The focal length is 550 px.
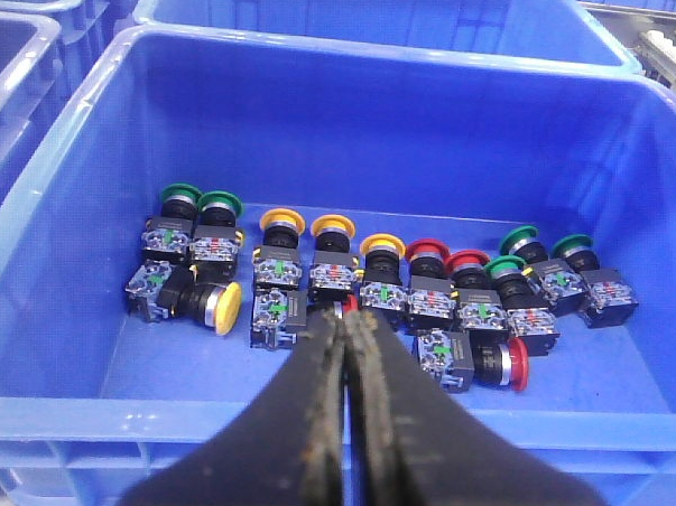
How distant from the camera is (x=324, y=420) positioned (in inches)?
3.04

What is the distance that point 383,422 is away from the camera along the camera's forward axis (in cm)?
7.6

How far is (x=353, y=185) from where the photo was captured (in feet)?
1.606

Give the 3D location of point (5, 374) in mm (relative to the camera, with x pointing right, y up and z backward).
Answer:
(-138, -50, -235)

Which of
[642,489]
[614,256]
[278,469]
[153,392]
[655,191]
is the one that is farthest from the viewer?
[614,256]

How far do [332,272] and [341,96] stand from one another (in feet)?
0.455

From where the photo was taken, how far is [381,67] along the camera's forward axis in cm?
41.6

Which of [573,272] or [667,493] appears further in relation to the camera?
[573,272]

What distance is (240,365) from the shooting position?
38.5cm

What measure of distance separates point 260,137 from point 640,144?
305mm

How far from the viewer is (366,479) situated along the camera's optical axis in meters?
0.078

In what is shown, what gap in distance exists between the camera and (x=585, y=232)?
50.0cm

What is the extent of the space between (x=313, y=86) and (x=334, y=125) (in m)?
0.038

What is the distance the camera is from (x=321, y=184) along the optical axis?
1.601ft

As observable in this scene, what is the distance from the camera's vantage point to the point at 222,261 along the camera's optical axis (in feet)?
1.366

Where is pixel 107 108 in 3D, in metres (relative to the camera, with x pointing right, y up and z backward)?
(-0.142, 0.089, -0.340)

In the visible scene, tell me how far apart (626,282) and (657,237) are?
0.048 m

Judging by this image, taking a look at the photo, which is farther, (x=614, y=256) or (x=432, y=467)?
(x=614, y=256)

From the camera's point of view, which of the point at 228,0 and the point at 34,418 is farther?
the point at 228,0

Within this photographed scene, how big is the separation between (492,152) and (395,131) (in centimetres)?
8.9

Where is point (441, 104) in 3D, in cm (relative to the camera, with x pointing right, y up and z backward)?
(8.3, 11.9, -43.8)

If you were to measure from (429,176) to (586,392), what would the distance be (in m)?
0.210

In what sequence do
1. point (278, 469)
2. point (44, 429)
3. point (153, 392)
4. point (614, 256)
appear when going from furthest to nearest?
point (614, 256) → point (153, 392) → point (44, 429) → point (278, 469)
